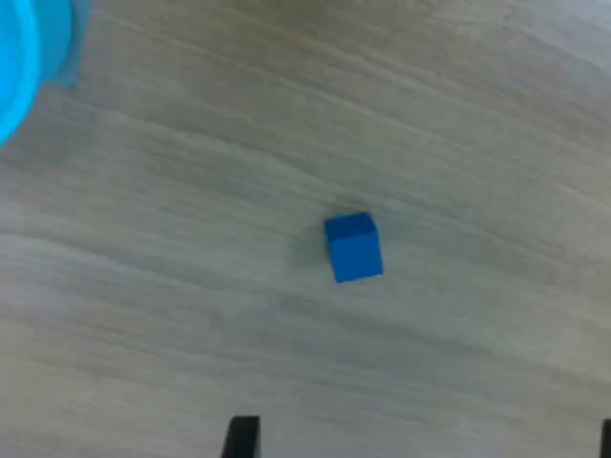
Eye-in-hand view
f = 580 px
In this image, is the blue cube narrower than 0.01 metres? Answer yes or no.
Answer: No
